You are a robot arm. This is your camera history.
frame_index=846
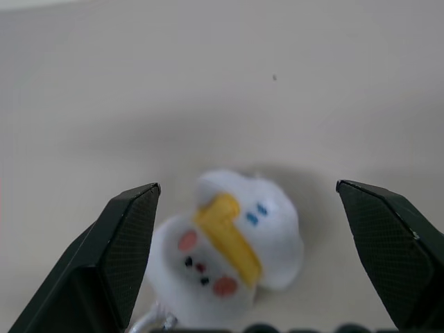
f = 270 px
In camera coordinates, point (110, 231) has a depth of 2.7 inches.
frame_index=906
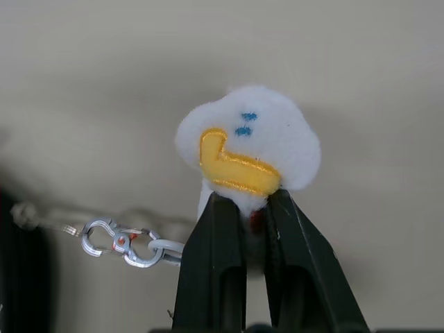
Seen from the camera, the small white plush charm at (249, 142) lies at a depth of 3.2 inches.
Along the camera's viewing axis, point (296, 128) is 3.4 inches out.
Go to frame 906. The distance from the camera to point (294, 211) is 2.9 inches.
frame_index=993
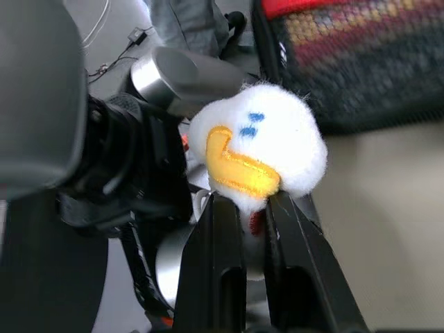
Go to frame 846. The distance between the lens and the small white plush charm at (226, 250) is 4.8 inches.
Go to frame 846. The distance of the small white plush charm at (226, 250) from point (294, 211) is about 1.5 inches.
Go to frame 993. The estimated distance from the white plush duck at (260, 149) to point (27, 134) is 3.2 inches.
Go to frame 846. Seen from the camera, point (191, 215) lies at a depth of 5.3 inches.
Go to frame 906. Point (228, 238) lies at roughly 2.6 inches from the camera.
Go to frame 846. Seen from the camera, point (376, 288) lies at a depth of 3.2 inches.
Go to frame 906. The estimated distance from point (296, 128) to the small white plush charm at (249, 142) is 0.7 inches.
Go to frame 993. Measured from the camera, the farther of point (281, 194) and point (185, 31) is point (185, 31).
